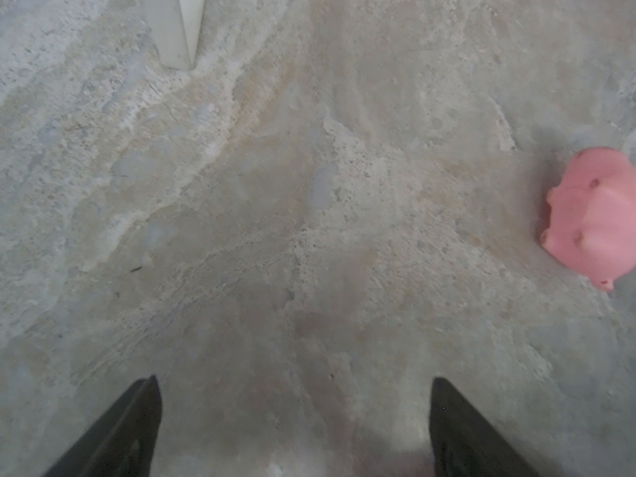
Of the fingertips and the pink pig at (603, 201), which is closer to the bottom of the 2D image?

the fingertips

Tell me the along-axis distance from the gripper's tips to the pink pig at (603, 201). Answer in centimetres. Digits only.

5.2

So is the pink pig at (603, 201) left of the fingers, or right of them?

right

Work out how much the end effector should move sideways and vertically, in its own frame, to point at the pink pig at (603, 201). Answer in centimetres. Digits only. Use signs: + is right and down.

[11.4, -2.6]

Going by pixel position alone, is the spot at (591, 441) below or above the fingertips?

below

